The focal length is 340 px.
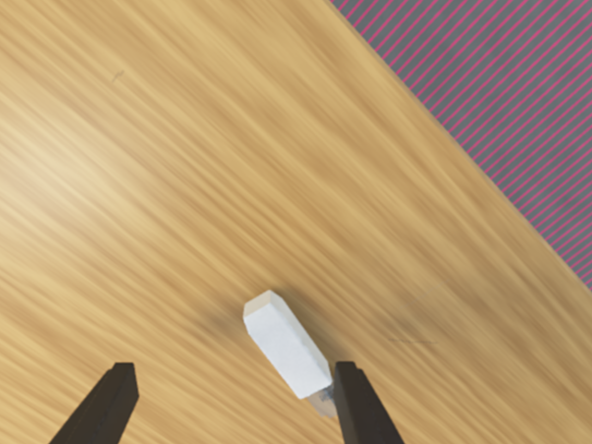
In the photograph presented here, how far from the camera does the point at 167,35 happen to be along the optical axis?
0.340 feet

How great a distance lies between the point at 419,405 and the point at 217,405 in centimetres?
8.7

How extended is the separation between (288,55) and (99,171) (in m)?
0.074

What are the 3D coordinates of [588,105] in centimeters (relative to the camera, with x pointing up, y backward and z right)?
(29.2, -95.7, 73.1)

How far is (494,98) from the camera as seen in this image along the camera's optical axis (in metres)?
0.934

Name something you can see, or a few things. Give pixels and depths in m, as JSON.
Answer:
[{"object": "plug", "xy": [290, 350], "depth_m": 0.122}]

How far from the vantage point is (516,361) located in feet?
0.479

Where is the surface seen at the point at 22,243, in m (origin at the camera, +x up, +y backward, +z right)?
(-0.008, -0.118, -0.102)

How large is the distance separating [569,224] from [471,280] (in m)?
1.148

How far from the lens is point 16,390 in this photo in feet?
0.443

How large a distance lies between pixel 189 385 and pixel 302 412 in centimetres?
5.1

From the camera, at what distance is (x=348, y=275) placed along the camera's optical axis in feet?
0.427

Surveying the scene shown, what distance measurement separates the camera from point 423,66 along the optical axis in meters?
0.898

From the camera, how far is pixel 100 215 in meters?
0.117

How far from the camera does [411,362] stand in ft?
0.470
